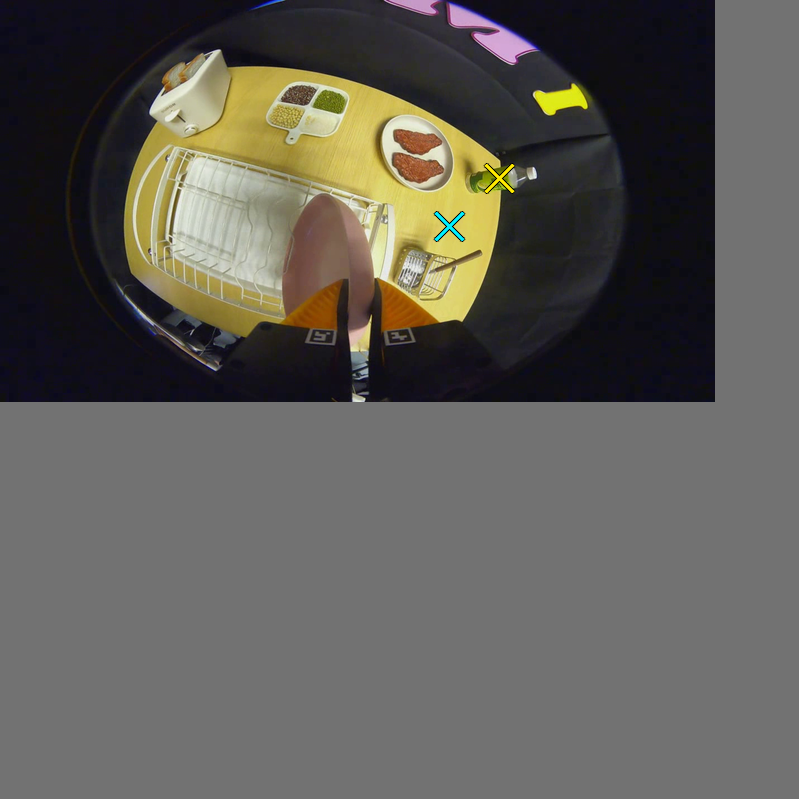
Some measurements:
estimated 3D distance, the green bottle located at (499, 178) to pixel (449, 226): 7 inches
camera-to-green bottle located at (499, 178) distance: 13 inches
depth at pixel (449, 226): 16 inches
